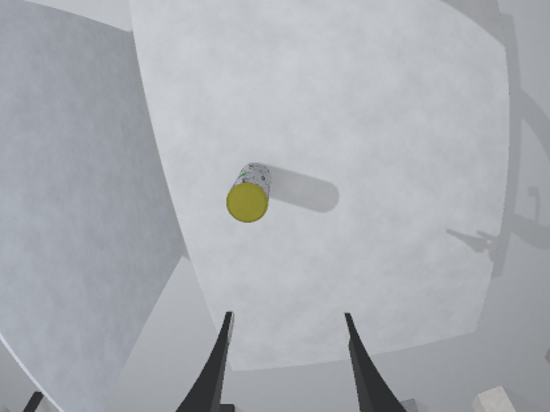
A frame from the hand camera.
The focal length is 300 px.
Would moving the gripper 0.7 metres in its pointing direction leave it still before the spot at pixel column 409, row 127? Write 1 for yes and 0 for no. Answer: 0
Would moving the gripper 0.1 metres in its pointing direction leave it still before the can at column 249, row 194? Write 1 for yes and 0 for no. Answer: 1
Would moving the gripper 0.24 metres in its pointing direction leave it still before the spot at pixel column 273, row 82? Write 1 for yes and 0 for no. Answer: 1
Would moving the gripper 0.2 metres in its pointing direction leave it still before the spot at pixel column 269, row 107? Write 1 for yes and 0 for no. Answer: 1
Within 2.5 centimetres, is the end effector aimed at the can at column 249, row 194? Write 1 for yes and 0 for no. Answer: 0
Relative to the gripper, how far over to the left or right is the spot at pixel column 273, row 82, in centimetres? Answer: Left by 1.5 centimetres
